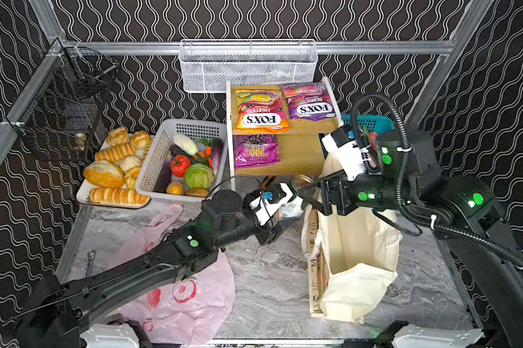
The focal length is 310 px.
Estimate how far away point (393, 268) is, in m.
0.61
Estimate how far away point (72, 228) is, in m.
1.04
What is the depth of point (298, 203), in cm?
63.3
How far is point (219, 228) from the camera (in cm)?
56.4
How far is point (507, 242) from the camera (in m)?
0.39
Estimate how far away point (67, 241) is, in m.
1.00
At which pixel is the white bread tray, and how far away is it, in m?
(84, 195), 1.059 m
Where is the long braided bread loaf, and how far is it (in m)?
(99, 195), 1.029 m
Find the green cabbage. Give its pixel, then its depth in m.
(199, 176), 1.009 m
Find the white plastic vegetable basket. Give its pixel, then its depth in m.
(184, 160), 1.078 m
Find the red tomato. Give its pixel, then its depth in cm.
(179, 164), 107.2 cm
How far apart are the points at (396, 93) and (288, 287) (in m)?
0.77
